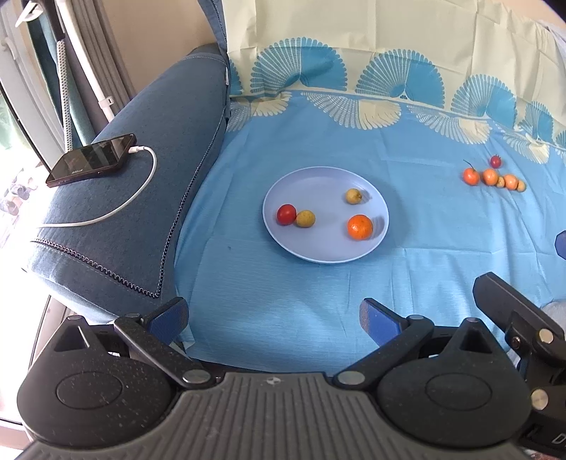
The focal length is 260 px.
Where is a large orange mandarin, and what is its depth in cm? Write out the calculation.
Position in the image: (360, 227)
Opposite edges: (359, 214), (359, 240)
Size in the image = 240 − 214 = 26 px
Actual size ≈ 3.7 cm
Depth = focal length × actual size / size in the image = 260 × 3.7 / 26 = 37.0 cm
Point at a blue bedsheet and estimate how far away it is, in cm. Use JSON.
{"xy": [266, 309], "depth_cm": 33.2}
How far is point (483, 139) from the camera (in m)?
0.50
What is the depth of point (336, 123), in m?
0.55
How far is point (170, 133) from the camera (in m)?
0.38
